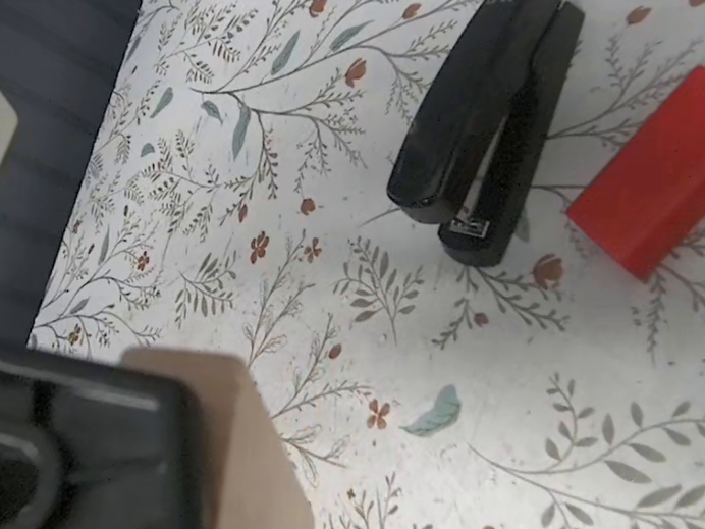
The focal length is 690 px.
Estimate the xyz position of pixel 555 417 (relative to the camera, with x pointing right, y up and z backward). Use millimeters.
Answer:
(66, -46, -242)

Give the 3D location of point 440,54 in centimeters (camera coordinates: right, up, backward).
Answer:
(4.1, 9.6, -33.5)

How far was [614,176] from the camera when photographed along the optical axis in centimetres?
23.8

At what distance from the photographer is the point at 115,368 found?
6.4 cm

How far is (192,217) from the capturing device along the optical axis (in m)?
0.442

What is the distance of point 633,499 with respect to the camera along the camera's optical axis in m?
0.219

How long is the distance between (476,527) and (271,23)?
32.9 centimetres

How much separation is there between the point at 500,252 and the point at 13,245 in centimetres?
49.3

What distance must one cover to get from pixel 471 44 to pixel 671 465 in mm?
150

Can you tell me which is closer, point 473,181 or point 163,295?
point 473,181

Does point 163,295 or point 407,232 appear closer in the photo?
point 407,232

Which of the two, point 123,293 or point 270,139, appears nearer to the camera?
point 270,139

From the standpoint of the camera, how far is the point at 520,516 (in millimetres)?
240

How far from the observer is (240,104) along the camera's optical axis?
17.54 inches

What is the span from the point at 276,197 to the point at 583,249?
185 millimetres

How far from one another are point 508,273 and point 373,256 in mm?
72

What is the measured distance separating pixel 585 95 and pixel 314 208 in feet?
0.475

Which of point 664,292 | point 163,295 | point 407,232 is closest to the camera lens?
point 664,292

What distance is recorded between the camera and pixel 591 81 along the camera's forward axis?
274mm

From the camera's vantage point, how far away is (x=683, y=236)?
0.761 feet

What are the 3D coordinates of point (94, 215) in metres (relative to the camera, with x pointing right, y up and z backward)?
(-0.216, 0.039, -0.547)

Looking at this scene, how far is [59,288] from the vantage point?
21.51 inches

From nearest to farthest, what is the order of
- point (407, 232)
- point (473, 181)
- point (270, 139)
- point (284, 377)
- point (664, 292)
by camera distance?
1. point (664, 292)
2. point (473, 181)
3. point (407, 232)
4. point (284, 377)
5. point (270, 139)
